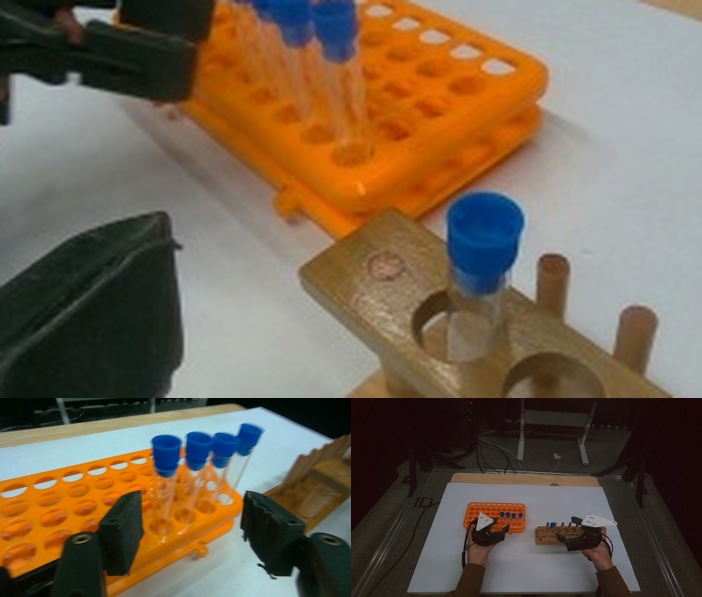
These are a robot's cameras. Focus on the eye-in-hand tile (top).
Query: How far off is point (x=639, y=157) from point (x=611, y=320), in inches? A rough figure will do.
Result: Approximately 4 in
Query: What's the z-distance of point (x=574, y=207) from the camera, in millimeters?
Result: Approximately 301 mm
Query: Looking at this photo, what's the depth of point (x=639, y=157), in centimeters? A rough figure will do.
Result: Approximately 32 cm
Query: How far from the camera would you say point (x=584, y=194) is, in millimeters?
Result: Approximately 305 mm
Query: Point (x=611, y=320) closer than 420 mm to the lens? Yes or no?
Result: Yes
